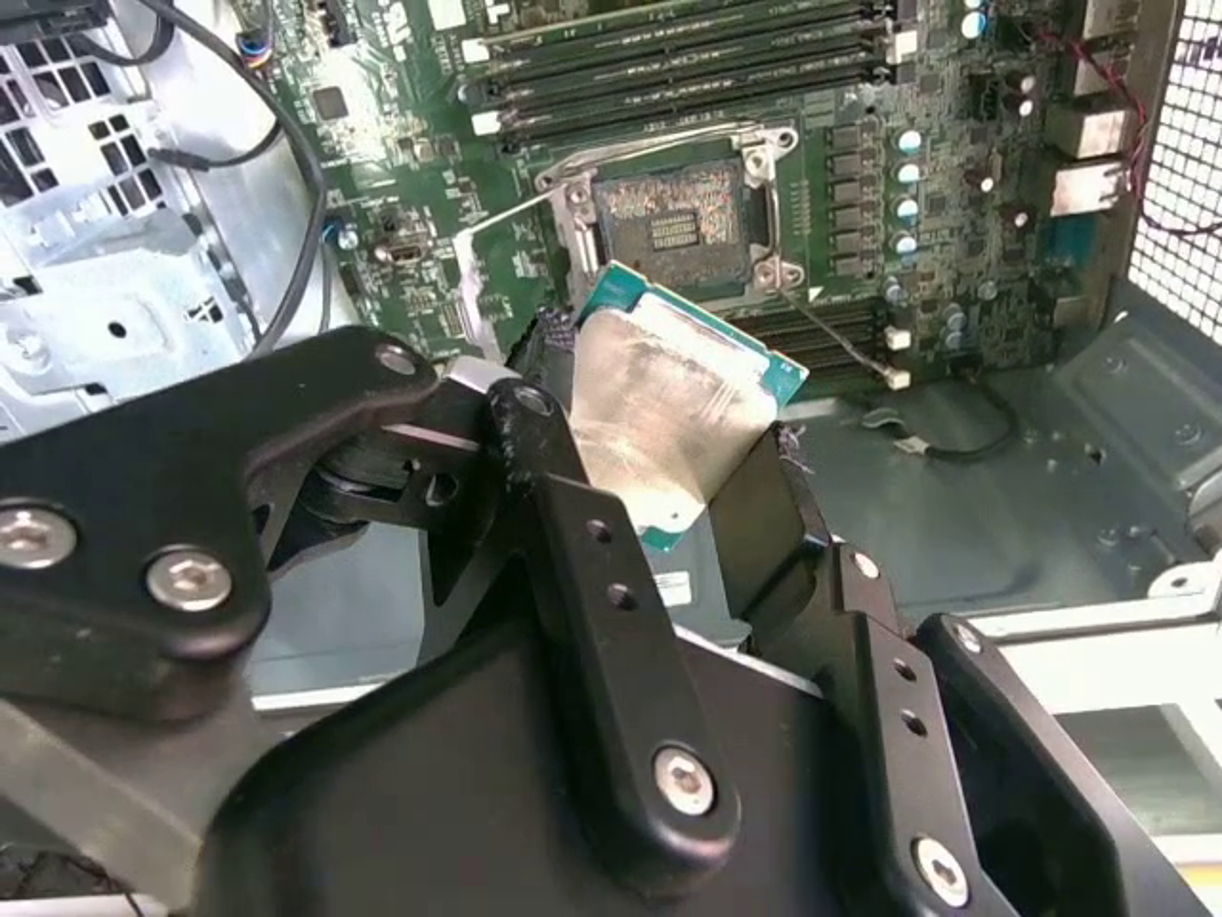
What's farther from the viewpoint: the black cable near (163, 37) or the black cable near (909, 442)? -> black cable near (909, 442)
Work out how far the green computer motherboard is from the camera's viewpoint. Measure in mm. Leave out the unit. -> 296
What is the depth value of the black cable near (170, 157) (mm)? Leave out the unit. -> 301
